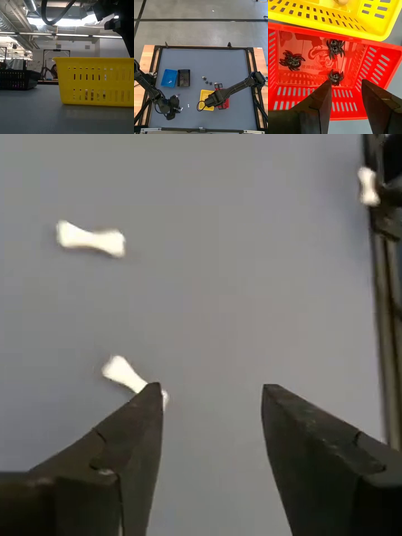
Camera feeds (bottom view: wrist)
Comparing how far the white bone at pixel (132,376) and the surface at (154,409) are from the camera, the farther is the white bone at pixel (132,376).
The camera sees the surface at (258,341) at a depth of 0.17 meters.
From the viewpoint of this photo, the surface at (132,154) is 0.16 meters away.
